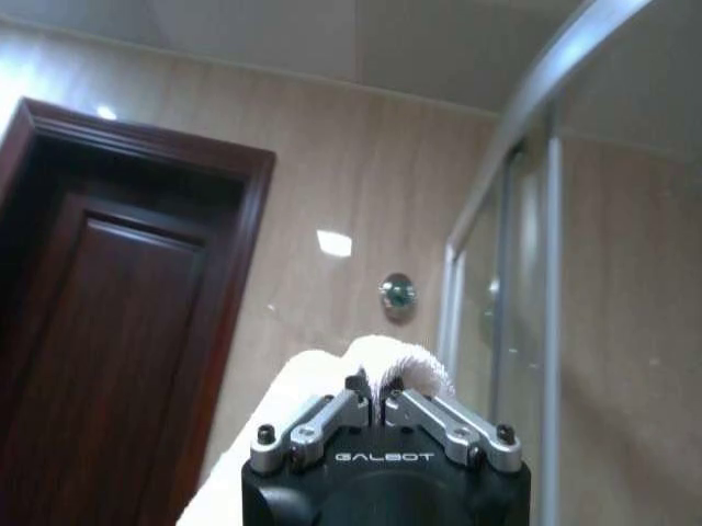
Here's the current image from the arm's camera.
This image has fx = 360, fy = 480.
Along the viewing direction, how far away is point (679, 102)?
About 87.6 cm.

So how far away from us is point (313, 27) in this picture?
It's 97.5 cm away.

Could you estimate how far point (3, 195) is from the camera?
About 102.9 cm.

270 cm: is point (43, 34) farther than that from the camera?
No

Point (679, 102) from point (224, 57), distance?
Close to 124.8 cm.

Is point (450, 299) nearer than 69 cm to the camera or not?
No

